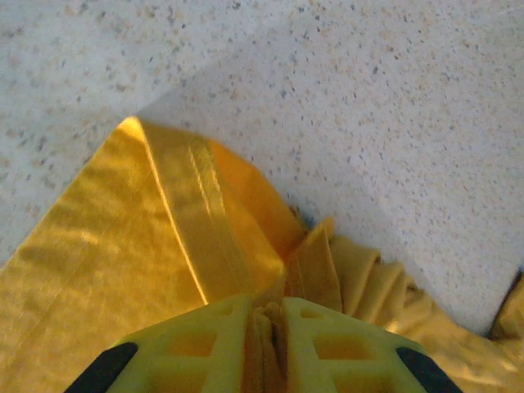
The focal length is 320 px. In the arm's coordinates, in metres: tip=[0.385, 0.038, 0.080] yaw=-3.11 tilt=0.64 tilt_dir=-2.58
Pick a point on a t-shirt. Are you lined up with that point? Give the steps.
T-shirt: pixel (122, 262)
Where the gripper would land if lowered straight down: (189, 248)
Gap right in the image ~ -0.030 m
Gap up in the image ~ -0.001 m
Image right, in the arm's axes = (cos(yaw), sin(yaw)) = (cos(-3.11), sin(-3.11)) = (-1.000, -0.032)
Image up, in the arm's axes = (-sin(yaw), cos(yaw)) = (0.032, -1.000)
Move = gap right * image right + gap up * image up = -0.030 * (-1.000, -0.032) + (-0.001) * (0.032, -1.000) = (0.030, 0.002) m
New position = tip + move = (0.385, 0.038) + (0.030, 0.002) = (0.415, 0.040) m
Distance to move = sqrt(0.030**2 + 0.002**2) = 0.030 m
Lined up (within 0.02 m)? 0.030 >= 0.02, so no
